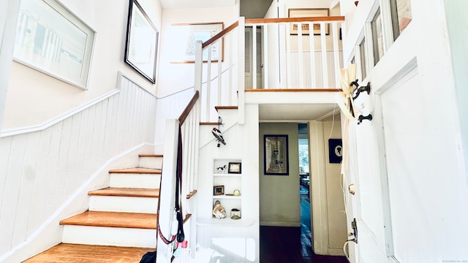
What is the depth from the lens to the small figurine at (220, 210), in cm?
198.6
